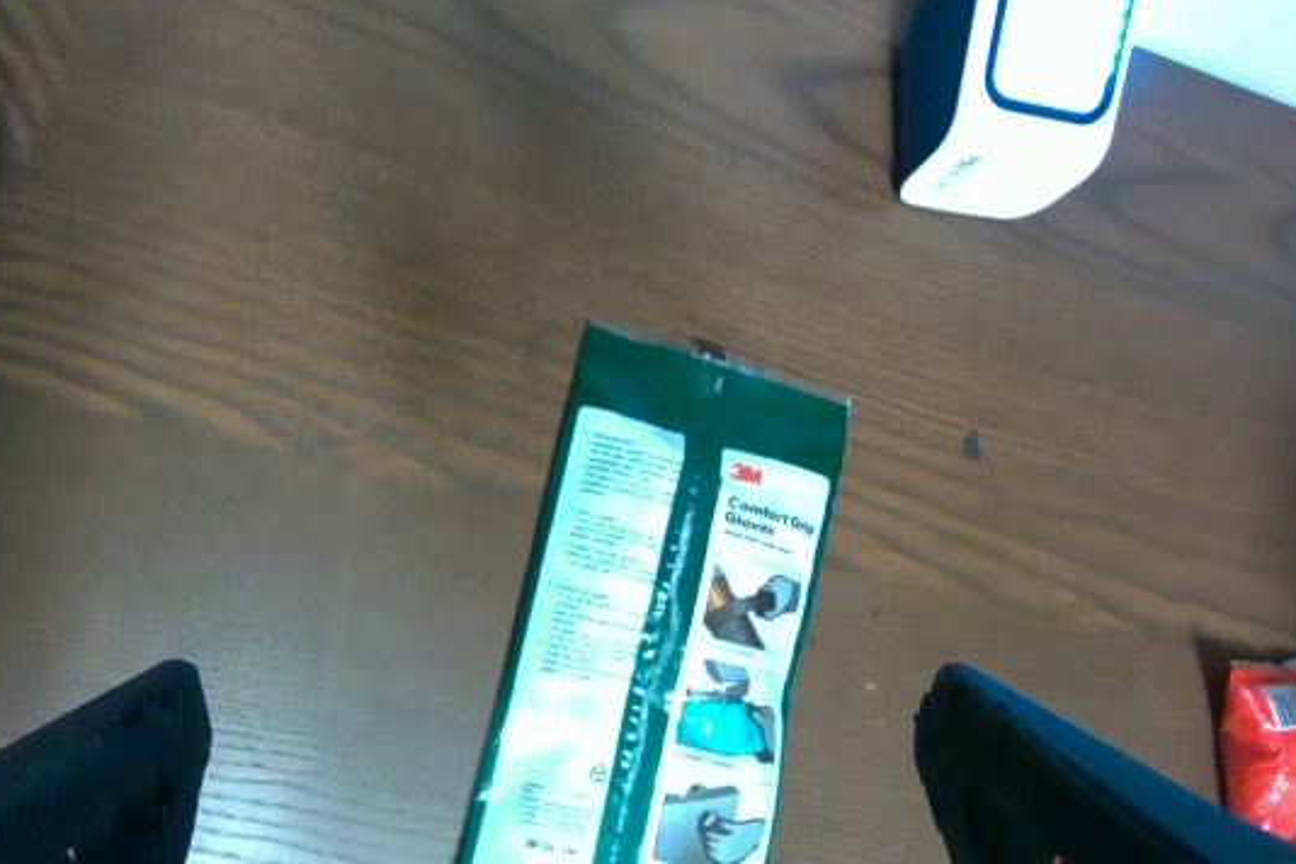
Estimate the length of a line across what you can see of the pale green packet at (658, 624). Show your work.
Actual span: about 12.9 cm
Edge pixels: (525, 593), (795, 657)
Span in pixels = sqrt((795 - 525)^2 + (657 - 593)^2) = 277 px
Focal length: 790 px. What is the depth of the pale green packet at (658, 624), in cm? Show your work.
Distance from the camera = focal length * actual span / span in pixels = 790 * 12.9 / 277 = 36.8 cm
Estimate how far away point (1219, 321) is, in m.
0.471
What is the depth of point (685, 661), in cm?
35.1
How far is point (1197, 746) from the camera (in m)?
0.423
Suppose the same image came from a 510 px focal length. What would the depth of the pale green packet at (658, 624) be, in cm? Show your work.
Distance from the camera = focal length * actual span / span in pixels = 510 * 12.9 / 277 = 23.8 cm
